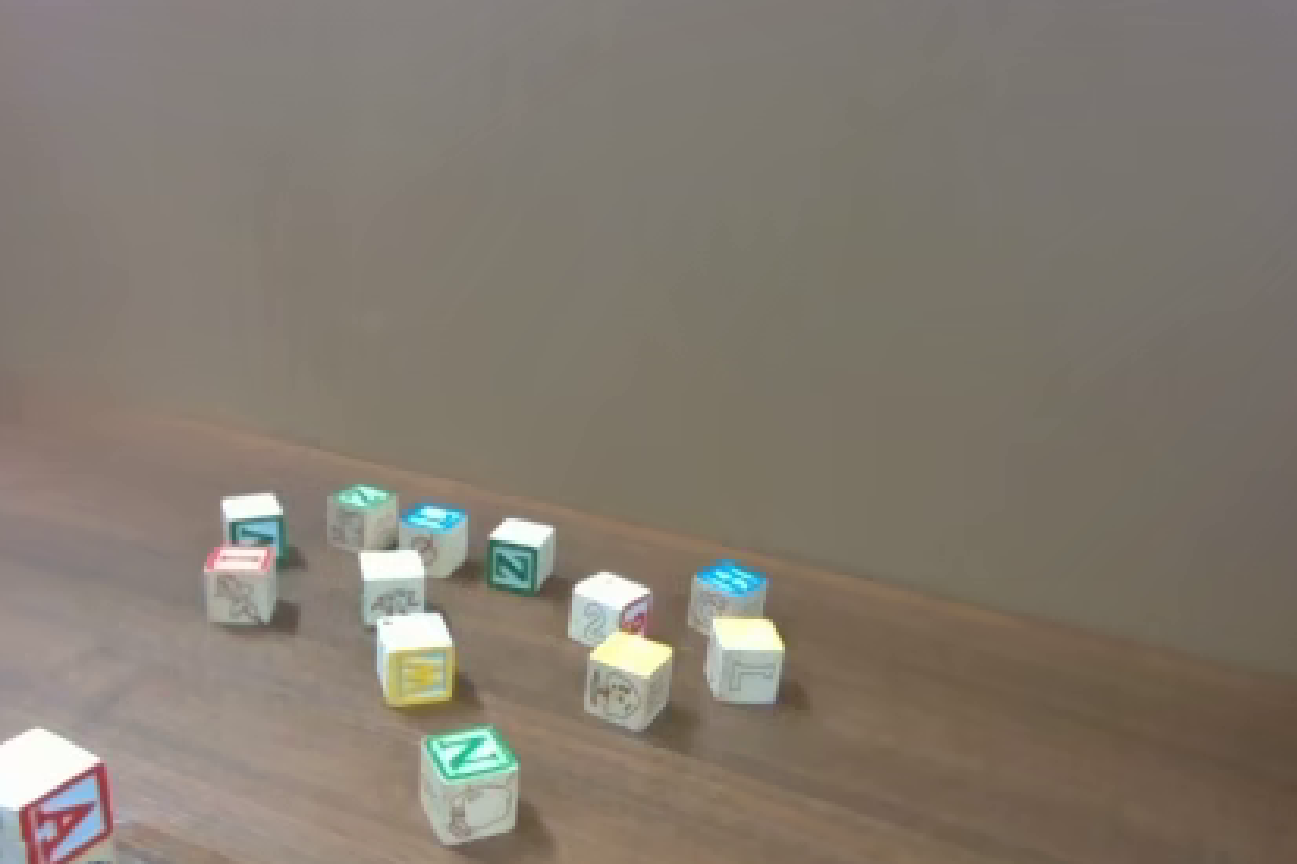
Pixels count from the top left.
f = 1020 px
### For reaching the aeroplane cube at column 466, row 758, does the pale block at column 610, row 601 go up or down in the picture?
down

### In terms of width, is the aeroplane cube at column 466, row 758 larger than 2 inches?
no

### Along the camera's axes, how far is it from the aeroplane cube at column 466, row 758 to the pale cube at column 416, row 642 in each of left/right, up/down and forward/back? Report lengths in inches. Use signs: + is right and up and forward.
-1.3, 1.5, 2.9

